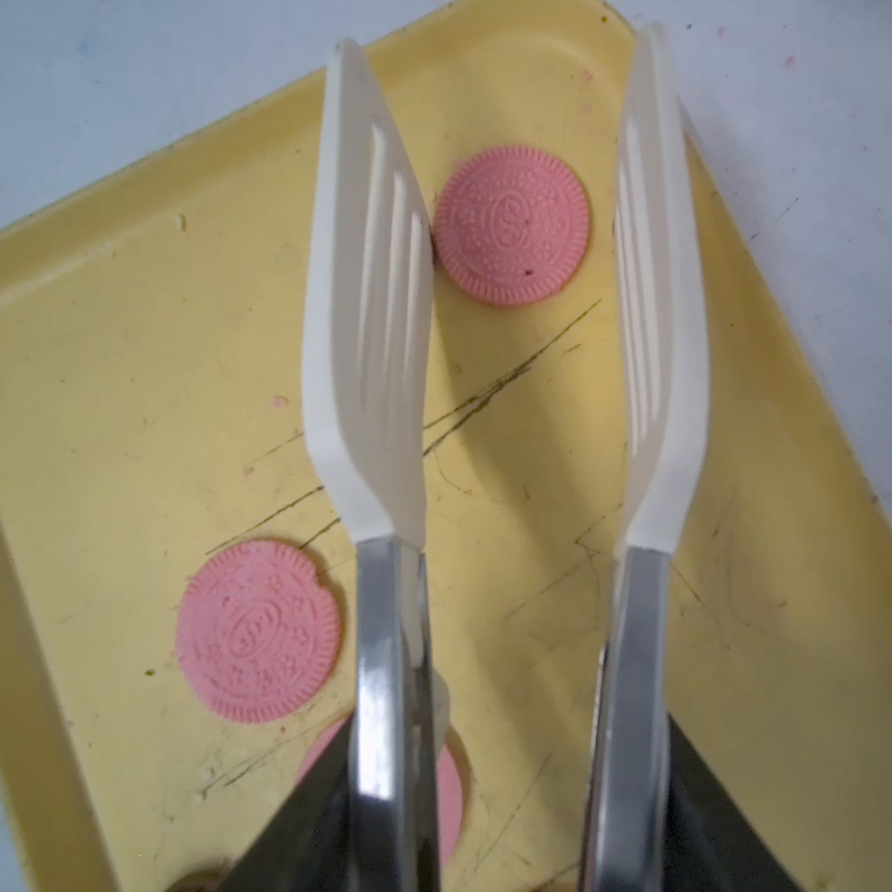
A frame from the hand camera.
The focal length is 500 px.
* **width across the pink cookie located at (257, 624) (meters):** 0.041
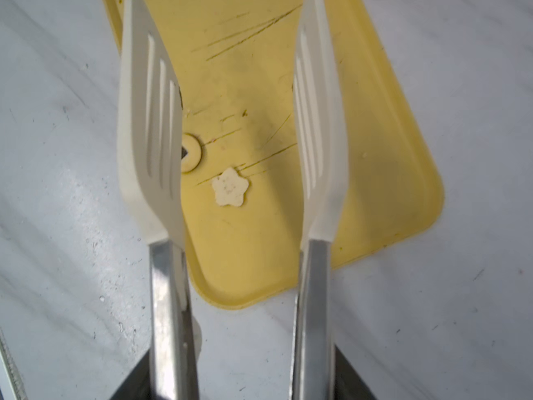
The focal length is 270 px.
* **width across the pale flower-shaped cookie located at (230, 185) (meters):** 0.030
